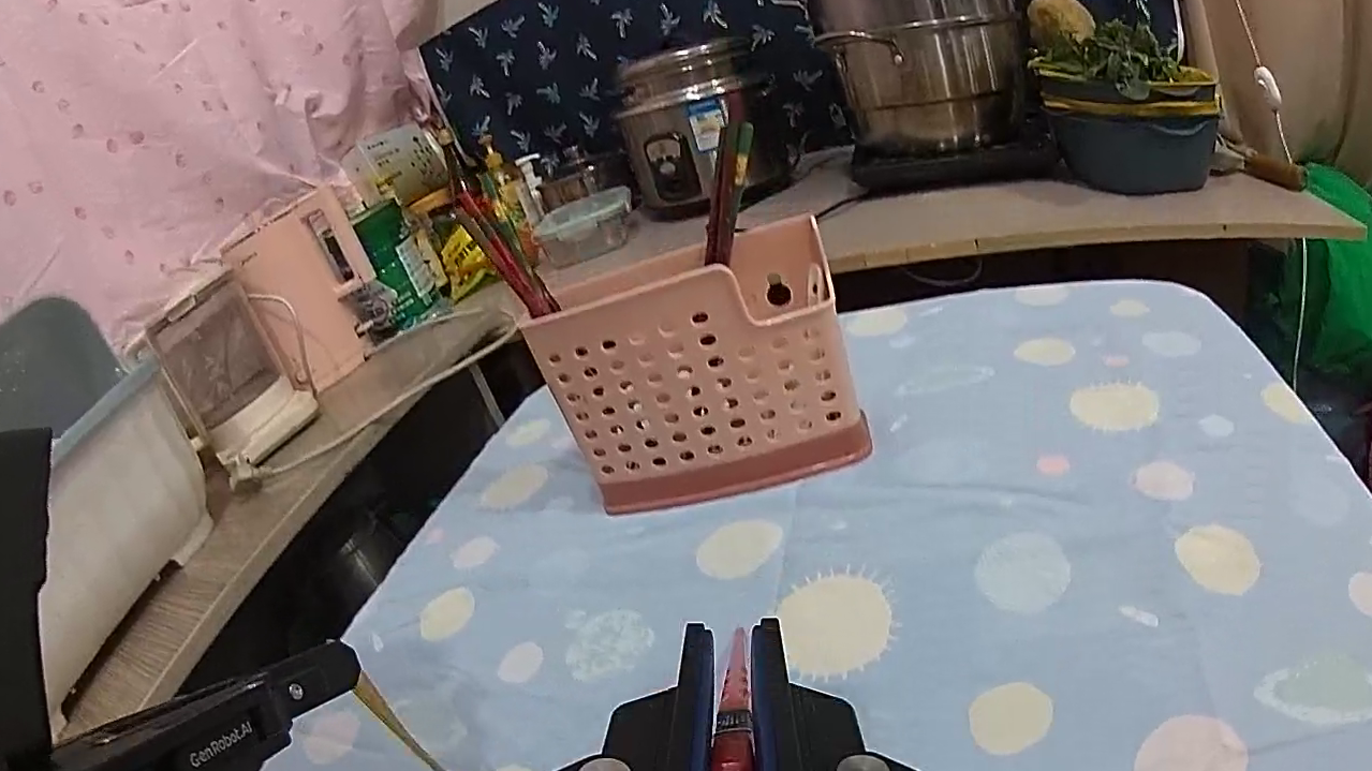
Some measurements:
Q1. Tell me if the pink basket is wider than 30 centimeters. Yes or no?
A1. no

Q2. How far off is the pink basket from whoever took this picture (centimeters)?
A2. 39.0

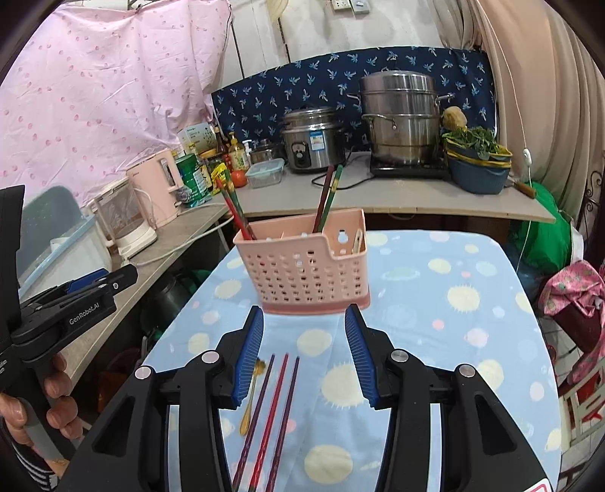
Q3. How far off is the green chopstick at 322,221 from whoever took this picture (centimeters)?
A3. 34.4

